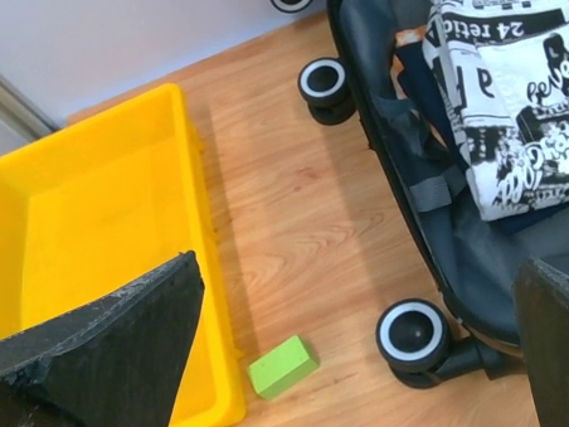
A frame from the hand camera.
Prompt: If a robot wrongly reported which side of the small green block at pixel 287,363 the black wheel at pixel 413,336 is on, what did it report, left or right?
Response: left

Prompt: If the image were mirrored left-to-right, which side would the small green block at pixel 287,363 be on relative to the black wheel, left or right?
Response: right

